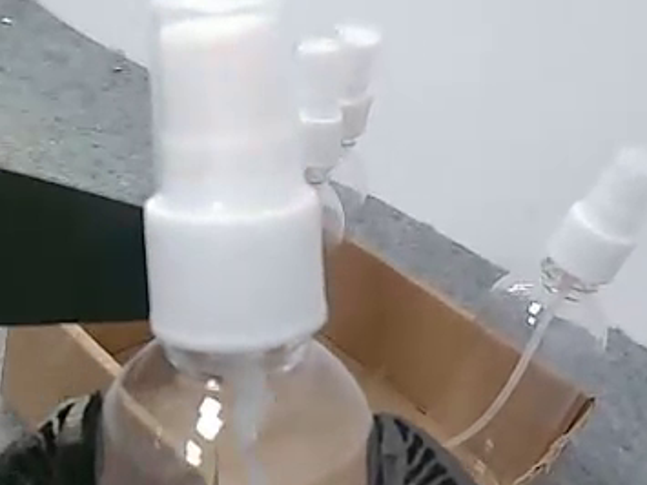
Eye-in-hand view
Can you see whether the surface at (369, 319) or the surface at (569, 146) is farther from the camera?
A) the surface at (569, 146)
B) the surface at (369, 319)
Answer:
A
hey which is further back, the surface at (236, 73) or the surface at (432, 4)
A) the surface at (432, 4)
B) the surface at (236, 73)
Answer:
A
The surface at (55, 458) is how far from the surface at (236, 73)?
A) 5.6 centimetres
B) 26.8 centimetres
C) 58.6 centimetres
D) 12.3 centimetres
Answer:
A
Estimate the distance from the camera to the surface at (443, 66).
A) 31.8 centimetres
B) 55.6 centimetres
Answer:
B
